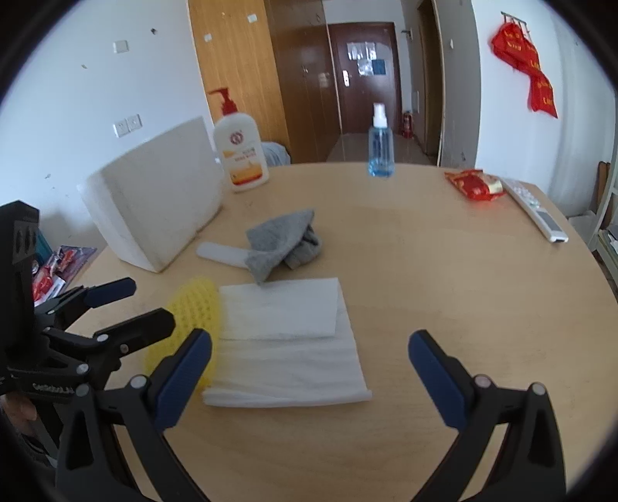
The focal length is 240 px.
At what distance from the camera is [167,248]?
275 millimetres

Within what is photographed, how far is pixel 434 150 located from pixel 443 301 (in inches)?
116.67

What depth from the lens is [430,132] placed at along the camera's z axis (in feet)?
7.404

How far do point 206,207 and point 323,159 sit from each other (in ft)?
7.868

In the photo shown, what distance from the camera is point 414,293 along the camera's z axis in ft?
0.643

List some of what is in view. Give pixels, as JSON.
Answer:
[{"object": "yellow foam net", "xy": [197, 309]}]

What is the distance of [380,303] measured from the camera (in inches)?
7.63

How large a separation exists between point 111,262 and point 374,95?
157.03 inches

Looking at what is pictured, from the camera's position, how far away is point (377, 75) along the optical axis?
270.3 cm

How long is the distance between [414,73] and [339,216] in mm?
3515

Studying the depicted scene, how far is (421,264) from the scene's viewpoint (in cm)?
22.0

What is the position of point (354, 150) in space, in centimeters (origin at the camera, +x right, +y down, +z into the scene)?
(58.7, -147.8, 281.3)

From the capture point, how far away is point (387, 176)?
14.81 inches

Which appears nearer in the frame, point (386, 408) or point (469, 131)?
point (386, 408)

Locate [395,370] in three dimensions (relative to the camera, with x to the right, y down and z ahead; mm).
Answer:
(61, 76, 149)

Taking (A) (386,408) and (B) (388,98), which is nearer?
(A) (386,408)

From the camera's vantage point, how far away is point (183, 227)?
0.297 metres

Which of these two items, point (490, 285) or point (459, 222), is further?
point (459, 222)
